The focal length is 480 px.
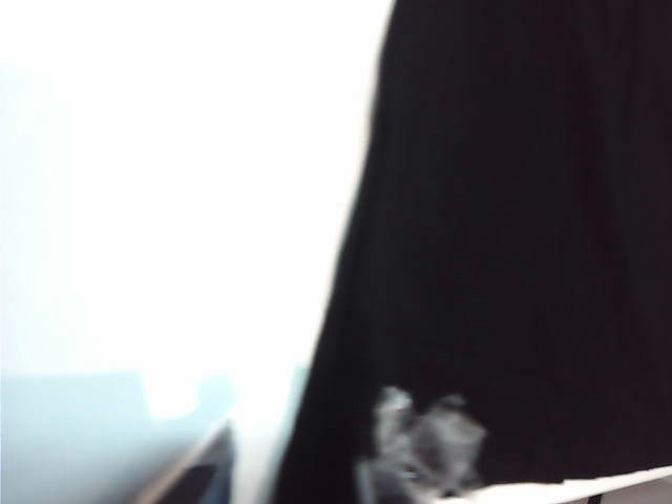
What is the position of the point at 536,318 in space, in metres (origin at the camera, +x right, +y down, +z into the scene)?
(0.082, 0.028, 0.204)

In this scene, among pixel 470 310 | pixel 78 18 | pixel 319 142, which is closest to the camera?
pixel 78 18

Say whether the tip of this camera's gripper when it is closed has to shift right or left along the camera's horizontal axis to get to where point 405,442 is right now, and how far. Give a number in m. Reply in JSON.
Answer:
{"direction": "right", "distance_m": 0.029}

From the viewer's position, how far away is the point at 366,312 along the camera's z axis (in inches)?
5.55

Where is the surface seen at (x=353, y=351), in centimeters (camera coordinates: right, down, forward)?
(0.2, 2.9, 13.8)

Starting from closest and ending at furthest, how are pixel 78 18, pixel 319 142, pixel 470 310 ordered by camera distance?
pixel 78 18 < pixel 319 142 < pixel 470 310

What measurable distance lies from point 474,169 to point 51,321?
0.132 meters

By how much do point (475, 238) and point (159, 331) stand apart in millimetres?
112

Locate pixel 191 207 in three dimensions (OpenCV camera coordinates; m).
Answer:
(-0.033, -0.010, 0.104)

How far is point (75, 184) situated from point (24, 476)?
0.055 meters

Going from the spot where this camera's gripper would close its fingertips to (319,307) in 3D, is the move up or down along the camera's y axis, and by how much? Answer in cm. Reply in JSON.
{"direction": "up", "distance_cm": 2.3}

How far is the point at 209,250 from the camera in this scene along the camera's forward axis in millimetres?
107

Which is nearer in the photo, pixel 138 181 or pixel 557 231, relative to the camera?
pixel 138 181

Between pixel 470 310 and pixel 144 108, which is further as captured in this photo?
pixel 470 310

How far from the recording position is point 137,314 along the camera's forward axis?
3.89 inches

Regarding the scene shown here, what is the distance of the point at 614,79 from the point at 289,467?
218 mm

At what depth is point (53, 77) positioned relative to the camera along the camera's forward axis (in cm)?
8.5

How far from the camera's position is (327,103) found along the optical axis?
123mm

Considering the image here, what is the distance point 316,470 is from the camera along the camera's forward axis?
0.135 m

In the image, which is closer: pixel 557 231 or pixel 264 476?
pixel 264 476

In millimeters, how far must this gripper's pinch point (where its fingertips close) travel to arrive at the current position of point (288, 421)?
34

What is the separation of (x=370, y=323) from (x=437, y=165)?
0.055 meters

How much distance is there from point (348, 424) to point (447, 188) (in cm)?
8.1

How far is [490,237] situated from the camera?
0.579 ft

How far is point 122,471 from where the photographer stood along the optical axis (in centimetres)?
10.1

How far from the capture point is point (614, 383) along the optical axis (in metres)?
0.266

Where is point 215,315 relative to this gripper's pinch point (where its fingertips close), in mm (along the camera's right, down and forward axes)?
(-21, -24, 15)
